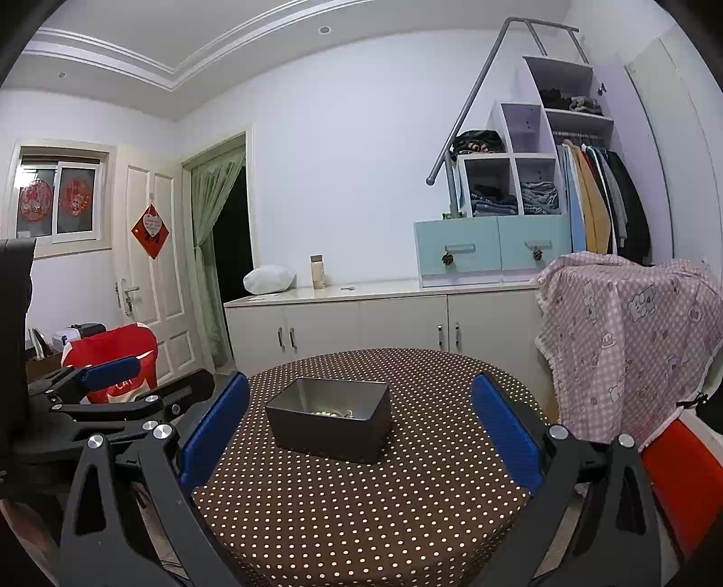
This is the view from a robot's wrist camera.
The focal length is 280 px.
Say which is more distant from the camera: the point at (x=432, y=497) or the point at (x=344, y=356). The point at (x=344, y=356).
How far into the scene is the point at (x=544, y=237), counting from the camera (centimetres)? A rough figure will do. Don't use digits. One hundred one centimetres.
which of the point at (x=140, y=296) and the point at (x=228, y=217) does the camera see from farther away The point at (x=228, y=217).
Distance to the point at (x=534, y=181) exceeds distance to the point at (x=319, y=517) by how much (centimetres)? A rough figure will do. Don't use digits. Ninety-two centimetres.
